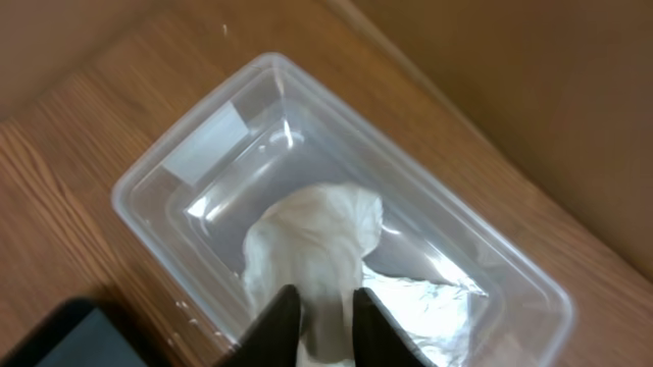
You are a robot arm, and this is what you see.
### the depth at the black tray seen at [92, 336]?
about 32.4 cm

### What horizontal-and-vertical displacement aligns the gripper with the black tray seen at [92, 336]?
23.2 cm left, then 20.5 cm down

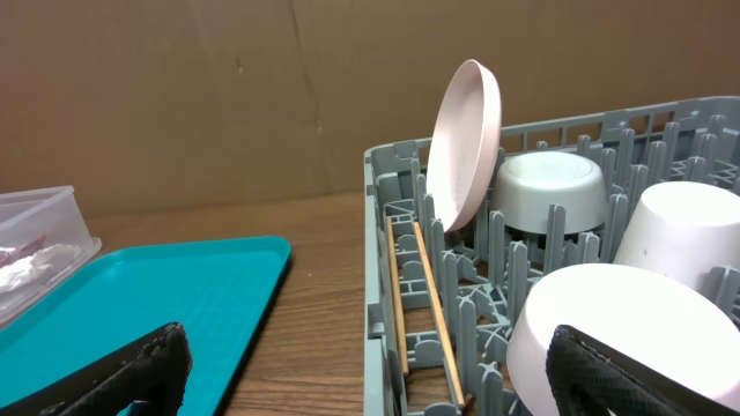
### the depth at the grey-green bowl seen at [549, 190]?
about 34.7 cm

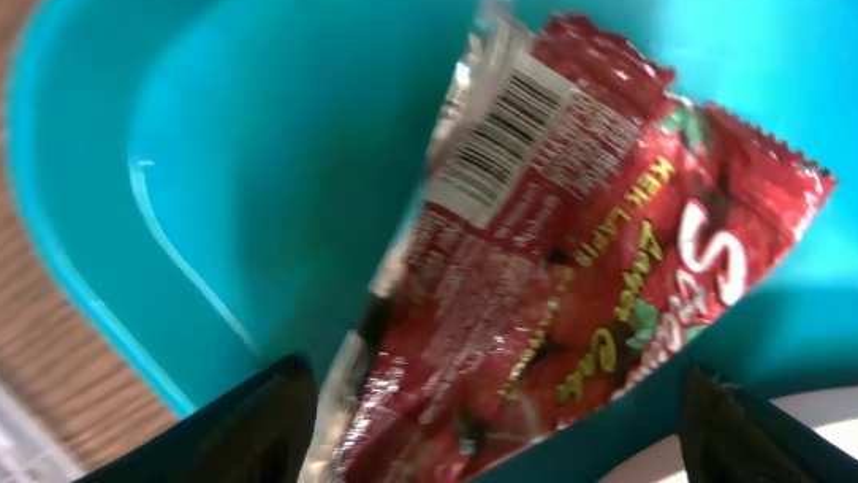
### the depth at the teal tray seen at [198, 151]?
about 11.7 cm

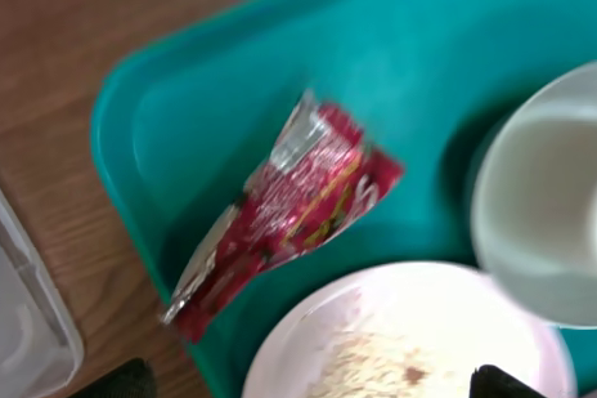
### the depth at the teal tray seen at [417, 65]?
about 21.4 cm

